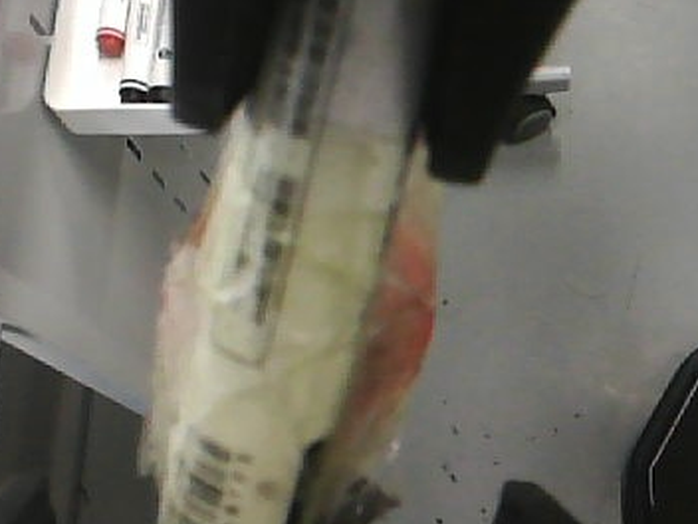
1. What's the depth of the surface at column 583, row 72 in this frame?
Around 118.1 cm
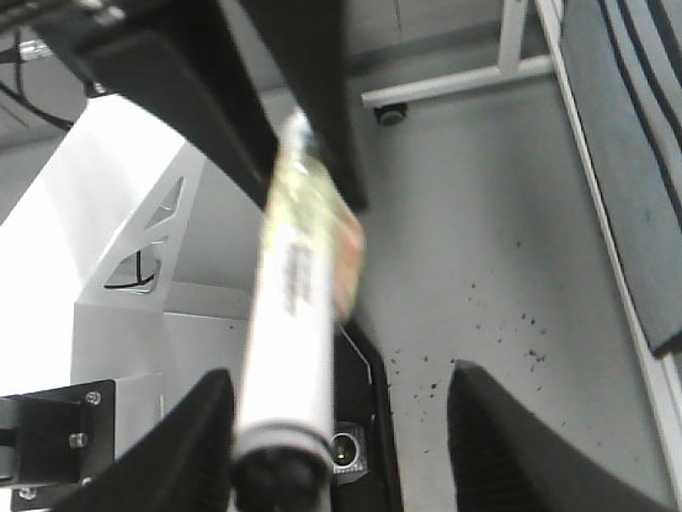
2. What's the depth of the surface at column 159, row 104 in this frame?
Around 13.2 cm
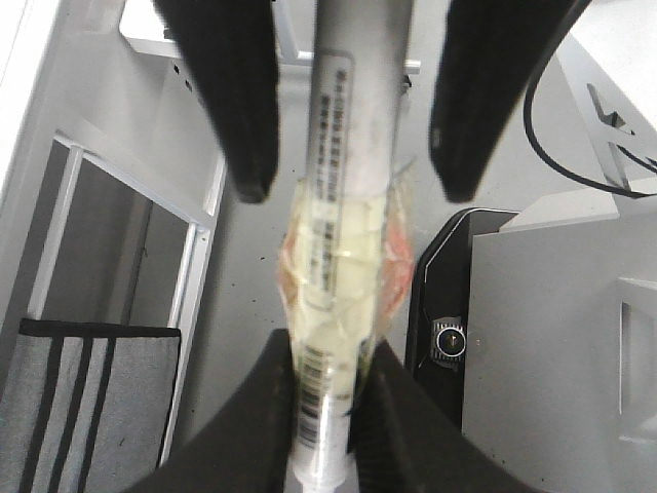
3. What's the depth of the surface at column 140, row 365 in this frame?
Around 51.8 cm
